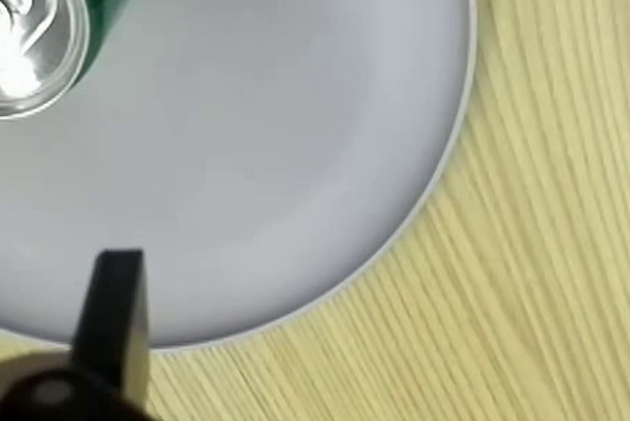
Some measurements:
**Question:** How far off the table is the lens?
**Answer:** about 34.1 cm

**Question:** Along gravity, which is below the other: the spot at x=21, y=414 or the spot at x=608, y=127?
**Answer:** the spot at x=608, y=127

